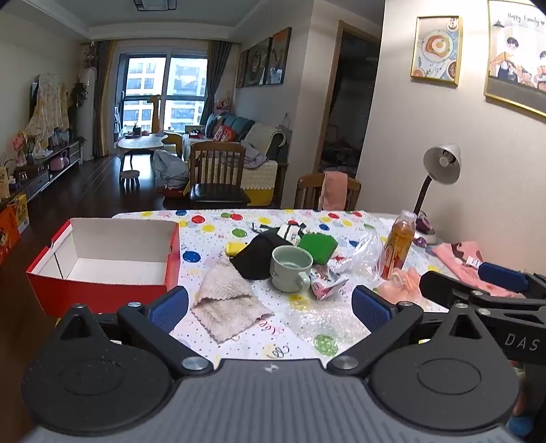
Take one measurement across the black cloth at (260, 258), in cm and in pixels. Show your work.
Physical span: about 12.4 cm
Endpoints: (241, 275), (283, 239)
Span in the image = sqrt((283 - 241)^2 + (275 - 239)^2) = 55 px
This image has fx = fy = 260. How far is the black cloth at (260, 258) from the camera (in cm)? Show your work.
Depth = focal length * physical span / span in the image = 260 * 12.4 / 55 = 58.6 cm
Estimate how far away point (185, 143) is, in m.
3.627
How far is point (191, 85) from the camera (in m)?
4.266
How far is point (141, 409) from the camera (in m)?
0.038
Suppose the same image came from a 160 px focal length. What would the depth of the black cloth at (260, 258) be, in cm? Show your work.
Depth = focal length * physical span / span in the image = 160 * 12.4 / 55 = 36.1 cm
